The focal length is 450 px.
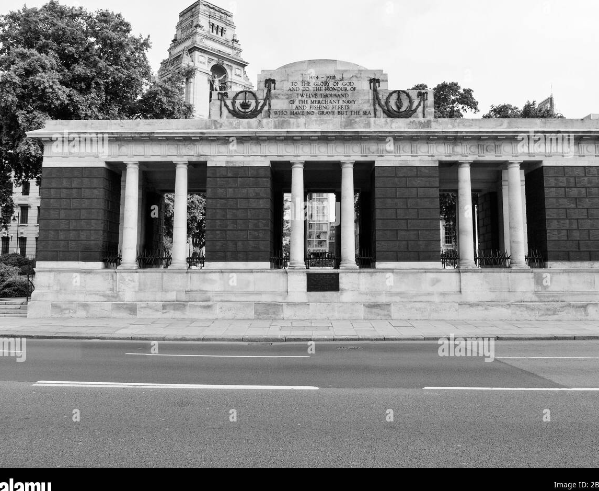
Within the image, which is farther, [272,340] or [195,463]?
[272,340]

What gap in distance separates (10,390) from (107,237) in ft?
48.7

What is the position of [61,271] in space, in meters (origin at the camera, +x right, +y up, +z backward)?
(-10.76, -1.15, -20.59)

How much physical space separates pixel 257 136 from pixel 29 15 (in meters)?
17.7

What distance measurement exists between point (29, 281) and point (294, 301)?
53.7ft

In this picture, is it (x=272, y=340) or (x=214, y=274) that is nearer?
(x=272, y=340)

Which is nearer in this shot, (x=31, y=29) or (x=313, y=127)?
(x=313, y=127)

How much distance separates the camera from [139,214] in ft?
78.1

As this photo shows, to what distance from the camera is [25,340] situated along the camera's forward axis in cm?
1490

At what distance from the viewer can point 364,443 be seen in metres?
5.09

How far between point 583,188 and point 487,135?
509cm

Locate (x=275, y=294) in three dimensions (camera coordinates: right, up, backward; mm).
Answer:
(-1063, -2205, -20196)

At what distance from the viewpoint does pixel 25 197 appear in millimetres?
61393

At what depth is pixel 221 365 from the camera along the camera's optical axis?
10.2 m

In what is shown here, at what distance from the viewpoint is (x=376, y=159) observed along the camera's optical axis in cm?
2063

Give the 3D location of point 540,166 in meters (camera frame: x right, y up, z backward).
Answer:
(11.33, 3.71, -20.60)

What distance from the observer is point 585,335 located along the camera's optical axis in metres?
15.0

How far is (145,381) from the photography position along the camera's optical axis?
840 centimetres

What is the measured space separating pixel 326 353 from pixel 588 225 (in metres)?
15.3

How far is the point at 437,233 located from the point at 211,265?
10426 mm

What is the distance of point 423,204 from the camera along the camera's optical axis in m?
20.6
